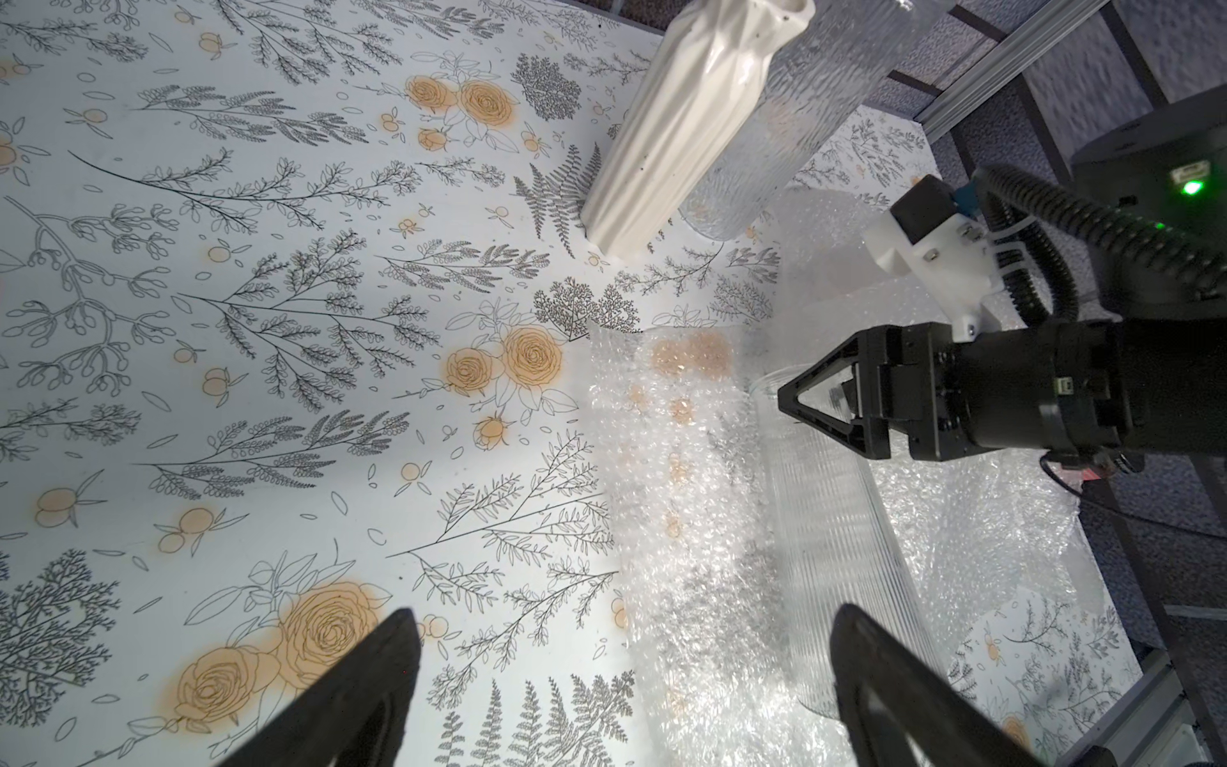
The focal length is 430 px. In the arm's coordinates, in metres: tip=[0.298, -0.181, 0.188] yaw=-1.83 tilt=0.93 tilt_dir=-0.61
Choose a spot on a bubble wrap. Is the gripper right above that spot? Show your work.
Bubble wrap: pixel (671, 406)
Spot straight below the gripper: (491, 590)
Offset right in the image ≈ 0.118 m
Offset up in the image ≈ 0.116 m
Image right, in the arm's axes = (cos(yaw), sin(yaw)) = (cos(-1.83), sin(-1.83)) = (-0.256, -0.967)
Image up, in the arm's axes = (-sin(yaw), cos(yaw)) = (0.967, -0.256)
Move = offset right · image right + offset up · image up = 0.118 · (-0.256, -0.967) + 0.116 · (0.967, -0.256) = (0.082, -0.144) m
Goal = tip + move = (0.298, -0.181) + (0.082, -0.144) = (0.380, -0.325) m
Distance to move = √(0.082² + (-0.144)²) = 0.166 m
Lined up (within 0.02 m)? 0.166 ≥ 0.02, so no
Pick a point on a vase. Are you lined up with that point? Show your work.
Vase: pixel (705, 78)
Spot straight below the gripper: (491, 590)
Offset right in the image ≈ 0.053 m
Offset up in the image ≈ 0.218 m
Image right, in the arm's axes = (cos(yaw), sin(yaw)) = (cos(-1.83), sin(-1.83)) = (-0.256, -0.967)
Image up, in the arm's axes = (-sin(yaw), cos(yaw)) = (0.967, -0.256)
Move = offset right · image right + offset up · image up = 0.053 · (-0.256, -0.967) + 0.218 · (0.967, -0.256) = (0.197, -0.107) m
Goal = tip + move = (0.298, -0.181) + (0.197, -0.107) = (0.495, -0.288) m
Distance to move = √(0.197² + (-0.107)²) = 0.224 m
Lined up (within 0.02 m)? 0.224 ≥ 0.02, so no
